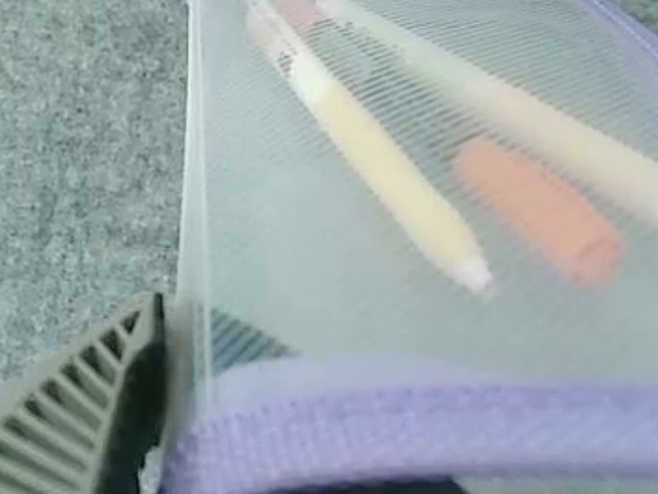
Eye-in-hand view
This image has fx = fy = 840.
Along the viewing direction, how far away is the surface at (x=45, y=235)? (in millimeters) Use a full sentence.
The estimated depth of the surface at (x=45, y=235) from the camera is 252 millimeters.
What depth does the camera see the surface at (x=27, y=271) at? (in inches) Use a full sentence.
The z-distance from the camera to the surface at (x=27, y=271) is 9.9 inches.
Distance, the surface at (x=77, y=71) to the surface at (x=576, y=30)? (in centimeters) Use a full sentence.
The surface at (x=576, y=30) lies at a distance from the surface at (x=77, y=71) of about 15.8 centimeters.
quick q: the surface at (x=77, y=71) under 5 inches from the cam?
No.
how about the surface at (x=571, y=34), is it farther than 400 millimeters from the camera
No.
